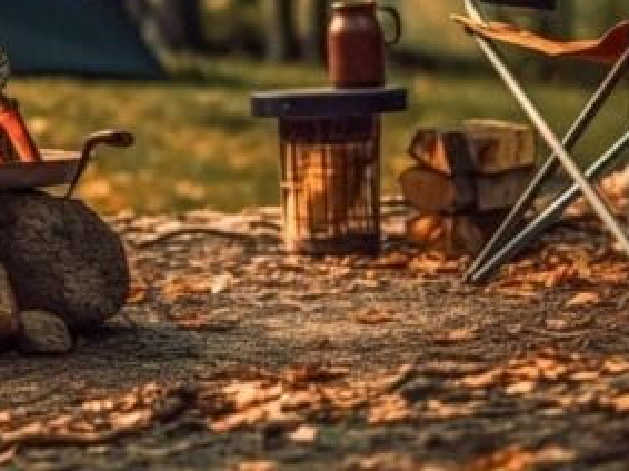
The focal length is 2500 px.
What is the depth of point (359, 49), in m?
6.613
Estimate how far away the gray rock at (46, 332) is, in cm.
531.6
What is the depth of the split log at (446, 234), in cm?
648.4
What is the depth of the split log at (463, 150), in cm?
643.0
